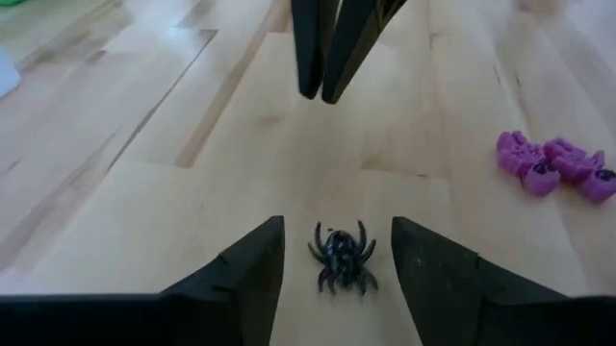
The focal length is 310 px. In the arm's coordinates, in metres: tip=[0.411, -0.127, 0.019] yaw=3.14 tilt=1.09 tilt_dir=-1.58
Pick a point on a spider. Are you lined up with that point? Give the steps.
Spider: pixel (339, 255)
Spot straight below the gripper: (335, 258)
Gap right in the image ≈ 0.002 m
Gap up in the image ≈ 0.002 m
Image right, in the arm's axes = (cos(yaw), sin(yaw)) = (cos(3.14), sin(3.14)) = (-1.000, 0.002)
Image up, in the arm's axes = (-sin(yaw), cos(yaw)) = (-0.002, -1.000)
Move = gap right · image right + gap up · image up = 0.002 · (-1.000, 0.002) + 0.002 · (-0.002, -1.000) = (-0.002, -0.002) m
Target = tip + move = (0.411, -0.127) + (-0.002, -0.002) = (0.409, -0.129) m
Distance to move = √((-0.002)² + (-0.002)²) = 0.003 m
Lined up (within 0.02 m)? 0.003 < 0.02, so yes
